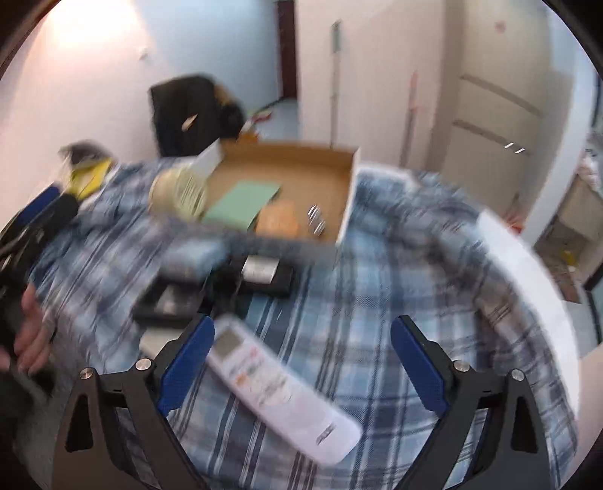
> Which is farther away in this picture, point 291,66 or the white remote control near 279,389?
I think point 291,66.
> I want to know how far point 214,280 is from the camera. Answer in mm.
It's about 181 millimeters away.
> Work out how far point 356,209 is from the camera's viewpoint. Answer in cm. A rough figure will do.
I'd estimate 29 centimeters.
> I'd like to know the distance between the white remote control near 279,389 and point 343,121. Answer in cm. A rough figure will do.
Close to 166 centimeters.
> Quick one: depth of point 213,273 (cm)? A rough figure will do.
Estimated at 18 centimeters.
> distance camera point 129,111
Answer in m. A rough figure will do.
1.22 meters, roughly.
